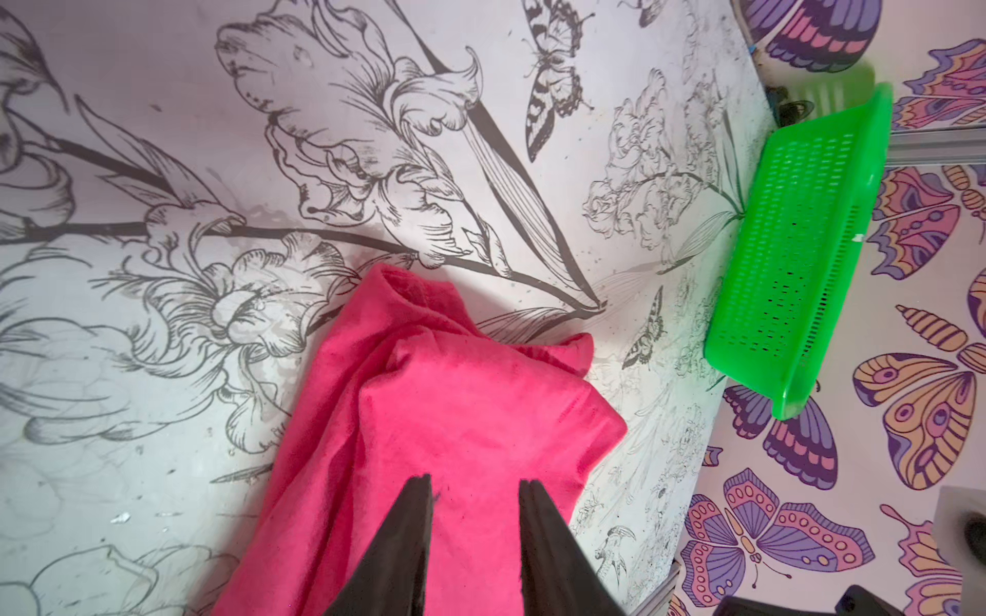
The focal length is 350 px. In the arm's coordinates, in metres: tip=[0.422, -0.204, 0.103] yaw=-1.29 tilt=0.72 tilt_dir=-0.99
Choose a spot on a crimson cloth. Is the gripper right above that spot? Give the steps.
Crimson cloth: at (422, 399)
Spot straight below the gripper: (384, 403)
Gap right in the image ≈ 0.017 m
Gap up in the image ≈ -0.004 m
Image right, in the arm's axes = (cos(yaw), sin(yaw)) = (cos(-1.29), sin(-1.29)) = (0.277, -0.961)
Image up, in the arm's axes = (-sin(yaw), cos(yaw)) = (0.961, 0.277)
Move = gap right × image right + gap up × image up = 0.017 × (0.277, -0.961) + (-0.004) × (0.961, 0.277) = (0.001, -0.017) m
New position = tip + move = (0.422, -0.204) + (0.001, -0.017) = (0.423, -0.221) m
Distance to move = √(0.001² + (-0.017)²) = 0.017 m
Lined up (within 0.02 m)? 0.017 < 0.02, so yes
